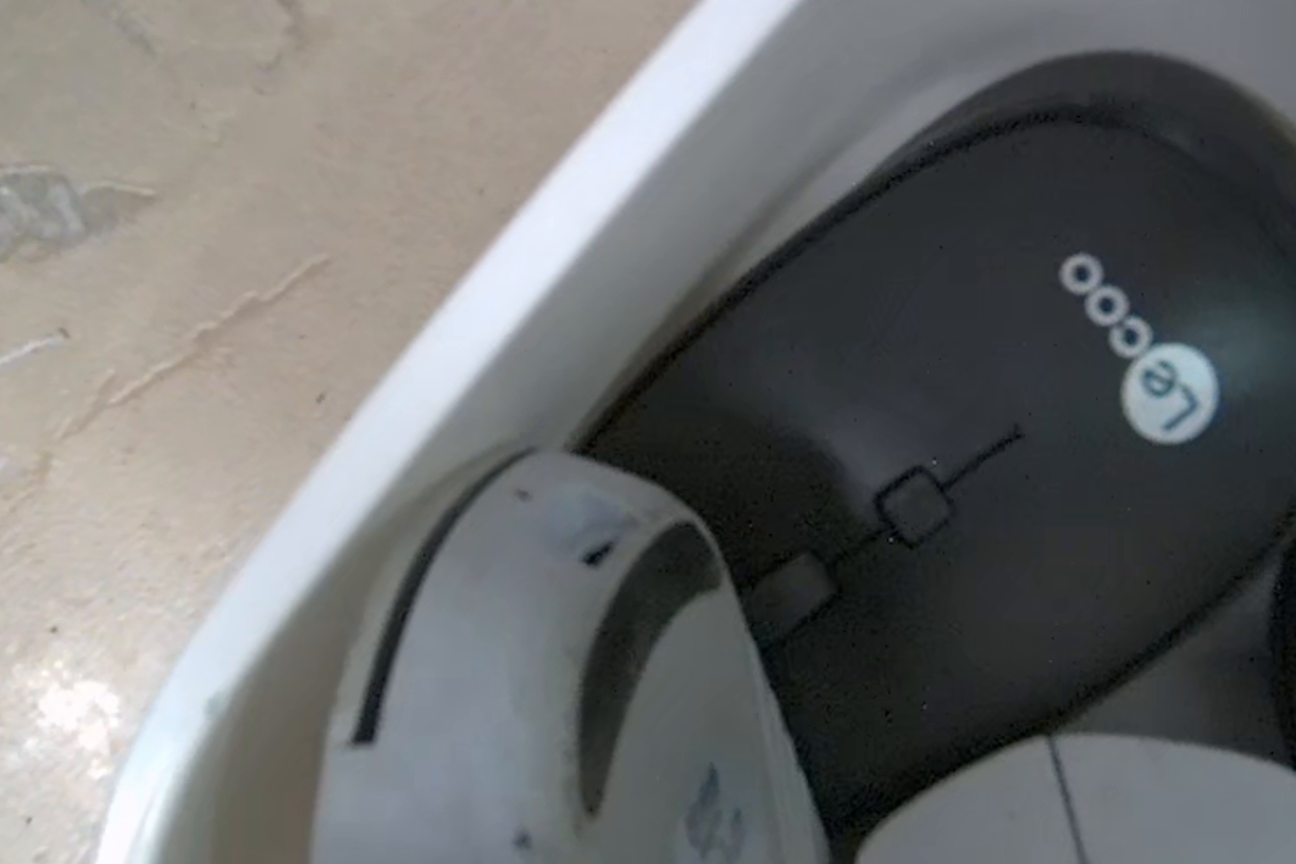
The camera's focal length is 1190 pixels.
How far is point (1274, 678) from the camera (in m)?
0.140
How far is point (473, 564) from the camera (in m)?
0.094
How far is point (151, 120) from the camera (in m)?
0.171
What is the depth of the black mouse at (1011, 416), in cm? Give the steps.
Real span ~ 5.6 cm
Endpoints: (847, 199), (1176, 633)
Span in pixels = sqrt((1176 - 847)**2 + (633 - 199)**2) = 545 px
Depth = focal length * real span / span in pixels = 1190 * 5.6 / 545 = 12.2 cm
